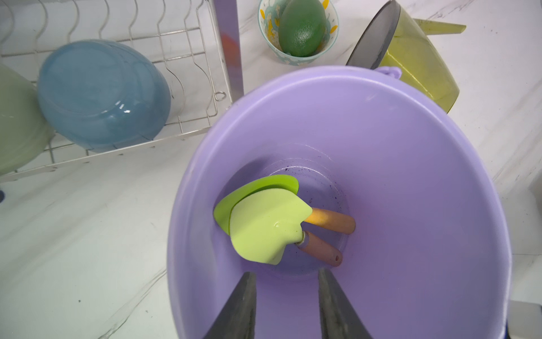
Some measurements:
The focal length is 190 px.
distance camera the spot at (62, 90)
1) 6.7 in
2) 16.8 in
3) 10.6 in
1
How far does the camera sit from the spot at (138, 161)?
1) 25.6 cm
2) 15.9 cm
1
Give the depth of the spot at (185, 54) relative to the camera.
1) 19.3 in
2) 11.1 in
2
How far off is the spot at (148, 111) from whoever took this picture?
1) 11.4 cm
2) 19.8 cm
2
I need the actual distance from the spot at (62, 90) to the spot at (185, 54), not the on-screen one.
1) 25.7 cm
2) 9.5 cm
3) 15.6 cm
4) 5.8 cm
3
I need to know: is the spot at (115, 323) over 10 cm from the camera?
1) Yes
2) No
1
